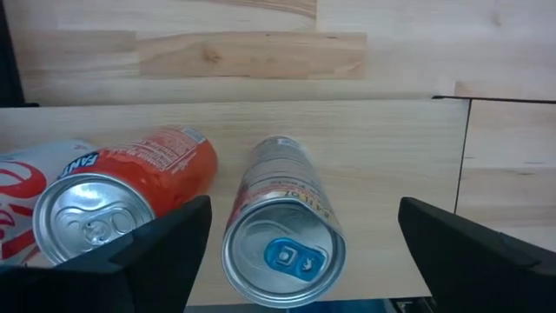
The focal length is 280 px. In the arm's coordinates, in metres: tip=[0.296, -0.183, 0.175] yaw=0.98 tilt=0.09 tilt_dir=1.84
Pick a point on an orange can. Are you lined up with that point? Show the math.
Orange can: pixel (114, 204)
Spot straight below the gripper: (304, 201)
Gap right in the image ~ -0.081 m
Gap up in the image ~ -0.004 m
Image right, in the arm's axes = (cos(yaw), sin(yaw)) = (cos(0.98), sin(0.98)) = (0.557, 0.830)
Image up, in the arm's axes = (-sin(yaw), cos(yaw)) = (-0.830, 0.557)
Move = gap right * image right + gap up * image up = -0.081 * (0.557, 0.830) + (-0.004) * (-0.830, 0.557) = (-0.042, -0.069) m
New position = tip + move = (0.296, -0.183) + (-0.042, -0.069) = (0.254, -0.252) m
Length of the move = sqrt((-0.042)**2 + (-0.069)**2) = 0.081 m
Lined up (within 0.02 m)? 0.081 >= 0.02, so no
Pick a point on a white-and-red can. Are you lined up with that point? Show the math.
White-and-red can: pixel (22, 186)
Spot straight below the gripper: (304, 201)
Gap right in the image ~ -0.149 m
Gap up in the image ~ -0.008 m (measured in the arm's xy plane; from this camera angle, the point appears above the landing spot)
Image right, in the arm's axes = (cos(yaw), sin(yaw)) = (cos(0.98), sin(0.98)) = (0.557, 0.830)
Image up, in the arm's axes = (-sin(yaw), cos(yaw)) = (-0.830, 0.557)
Move = gap right * image right + gap up * image up = -0.149 * (0.557, 0.830) + (-0.008) * (-0.830, 0.557) = (-0.076, -0.128) m
New position = tip + move = (0.296, -0.183) + (-0.076, -0.128) = (0.220, -0.311) m
Length of the move = sqrt((-0.076)**2 + (-0.128)**2) = 0.149 m
Lined up (within 0.02 m)? 0.149 >= 0.02, so no
